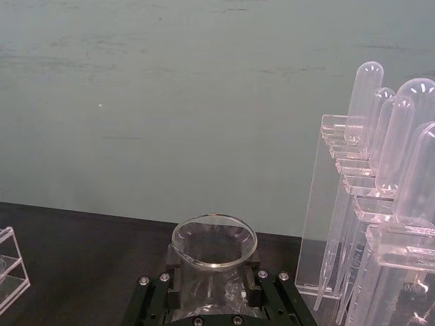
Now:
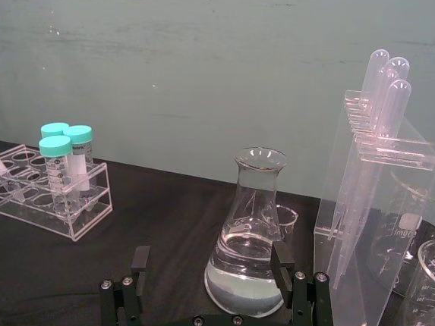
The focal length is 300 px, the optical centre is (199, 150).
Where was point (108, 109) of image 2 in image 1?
[50, 134]
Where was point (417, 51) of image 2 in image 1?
[381, 55]
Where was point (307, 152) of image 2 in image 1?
[275, 169]
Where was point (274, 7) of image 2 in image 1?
[227, 13]
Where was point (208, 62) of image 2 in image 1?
[159, 76]
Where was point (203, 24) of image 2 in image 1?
[150, 34]
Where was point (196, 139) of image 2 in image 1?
[153, 162]
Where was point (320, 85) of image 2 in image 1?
[284, 96]
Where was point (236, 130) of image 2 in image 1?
[197, 149]
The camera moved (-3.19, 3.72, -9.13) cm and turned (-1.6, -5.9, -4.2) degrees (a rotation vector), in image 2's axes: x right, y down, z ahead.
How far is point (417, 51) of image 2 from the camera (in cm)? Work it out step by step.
Match in image 1: (381, 55)
Lens distortion: small
Without the rotation = (381, 55) rotated by (1.6, 5.9, 4.2) degrees = (436, 54)
Disparity in x = 436 − 417 = 19 px
Pixels from centre = 436 − 199 = 237 px
Depth = (focal length × move right − pixels from centre × move ahead) ÷ disparity = (300 × (-3.19) − 237 × (-9.13)) ÷ 19 = (-957 − (-2163.81)) ÷ 19 = 1206.81 ÷ 19 = 63.5 cm
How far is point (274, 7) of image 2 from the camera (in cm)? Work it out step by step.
Match in image 1: (227, 13)
Lens distortion: small
Without the rotation = (227, 13) rotated by (1.6, 5.9, 4.2) degrees = (270, 4)
Disparity in x = 270 − 274 = -4 px, too small to triangulate
Estimated depth ≈ 68.9 cm
